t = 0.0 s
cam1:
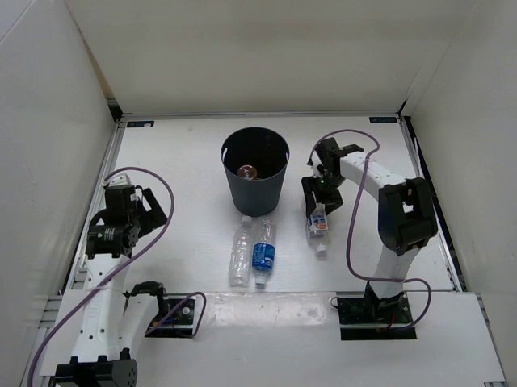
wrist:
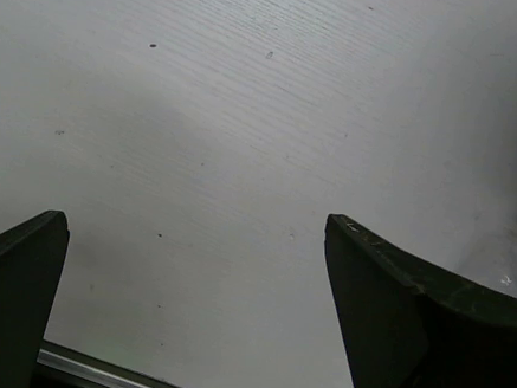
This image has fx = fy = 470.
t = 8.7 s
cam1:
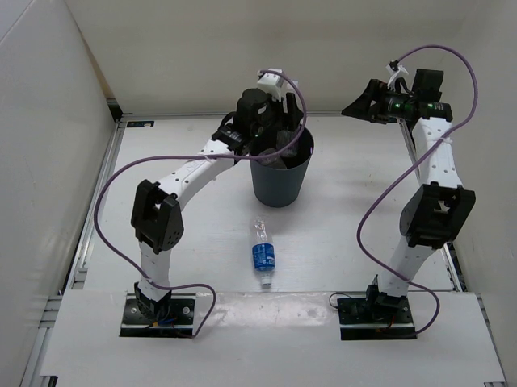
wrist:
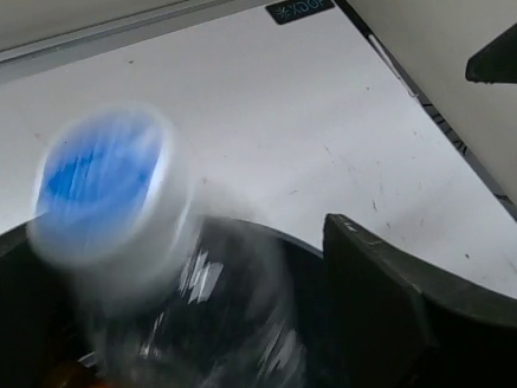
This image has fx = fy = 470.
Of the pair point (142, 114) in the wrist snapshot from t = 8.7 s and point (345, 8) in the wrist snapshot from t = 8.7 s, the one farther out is point (345, 8) in the wrist snapshot from t = 8.7 s.
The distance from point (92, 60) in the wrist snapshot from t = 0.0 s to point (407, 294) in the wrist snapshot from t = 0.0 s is 249 millimeters.
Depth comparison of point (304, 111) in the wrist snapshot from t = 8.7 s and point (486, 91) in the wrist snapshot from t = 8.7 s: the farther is point (486, 91) in the wrist snapshot from t = 8.7 s.
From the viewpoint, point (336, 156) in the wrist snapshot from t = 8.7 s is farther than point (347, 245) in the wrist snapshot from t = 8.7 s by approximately 410 millimeters.
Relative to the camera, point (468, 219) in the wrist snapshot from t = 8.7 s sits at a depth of 569 millimeters.
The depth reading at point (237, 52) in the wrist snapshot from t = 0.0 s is 296 millimeters.
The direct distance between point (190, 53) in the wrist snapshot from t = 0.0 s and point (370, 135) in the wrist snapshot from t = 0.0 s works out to 136 millimeters.
